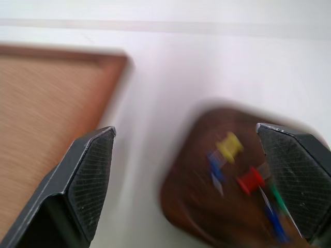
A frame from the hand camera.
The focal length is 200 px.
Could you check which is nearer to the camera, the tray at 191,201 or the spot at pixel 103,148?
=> The spot at pixel 103,148
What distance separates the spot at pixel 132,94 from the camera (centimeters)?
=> 18.8 centimeters
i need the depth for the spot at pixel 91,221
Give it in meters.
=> 0.068 meters
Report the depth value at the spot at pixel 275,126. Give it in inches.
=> 3.5 inches
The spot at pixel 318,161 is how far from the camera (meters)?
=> 0.062 meters
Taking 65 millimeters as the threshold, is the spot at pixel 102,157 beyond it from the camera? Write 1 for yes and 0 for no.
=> 1
